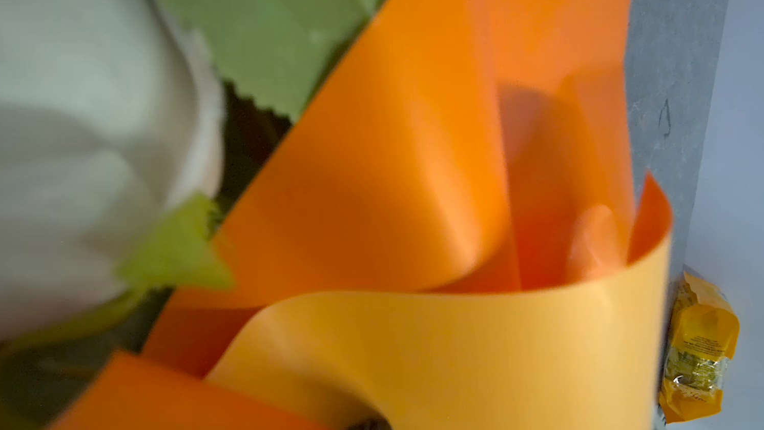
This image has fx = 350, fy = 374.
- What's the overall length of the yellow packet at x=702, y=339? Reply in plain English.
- The length of the yellow packet at x=702, y=339 is about 19.2 centimeters.
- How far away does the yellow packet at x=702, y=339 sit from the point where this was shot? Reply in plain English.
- The range from the camera to the yellow packet at x=702, y=339 is 47.1 centimeters.
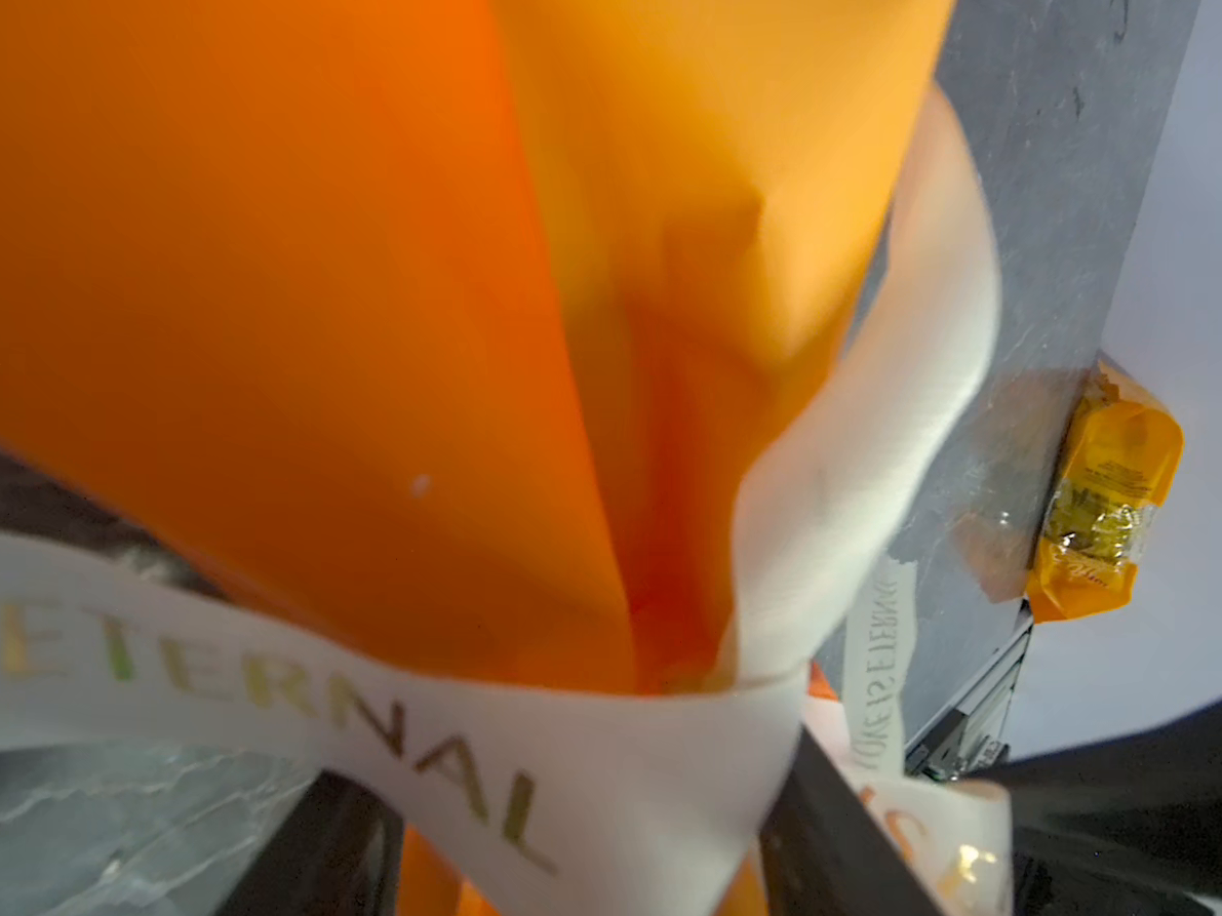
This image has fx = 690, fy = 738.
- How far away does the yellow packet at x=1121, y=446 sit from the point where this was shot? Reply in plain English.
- The range from the camera to the yellow packet at x=1121, y=446 is 51.5 centimeters.
